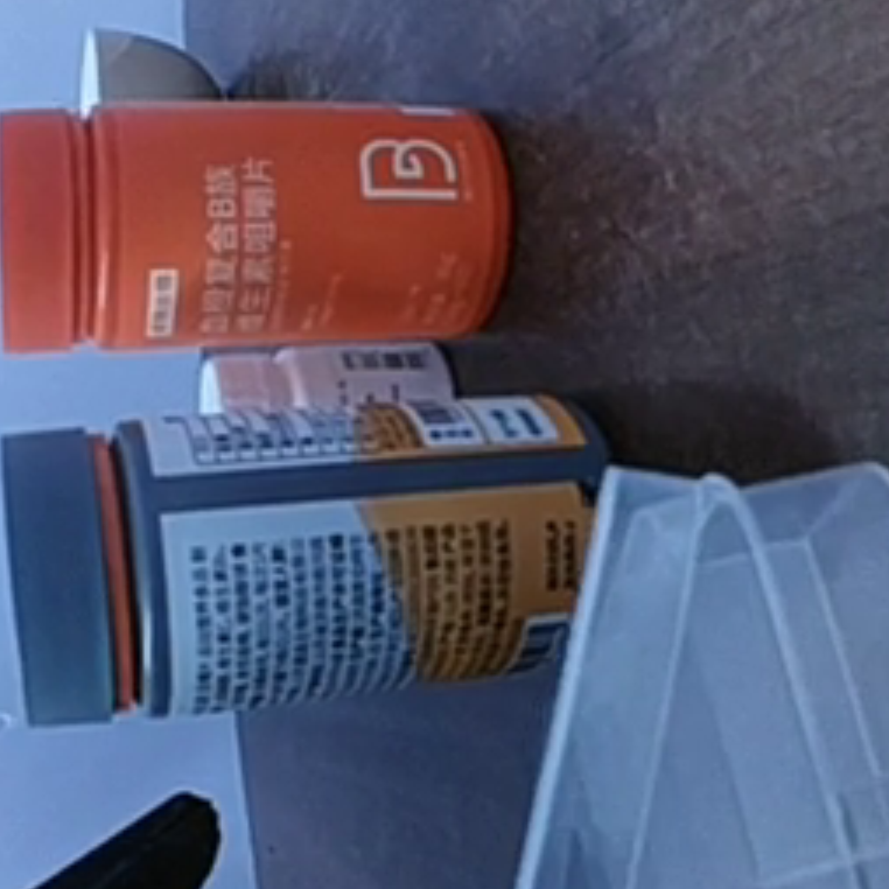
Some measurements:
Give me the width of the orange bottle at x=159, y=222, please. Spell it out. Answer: five centimetres
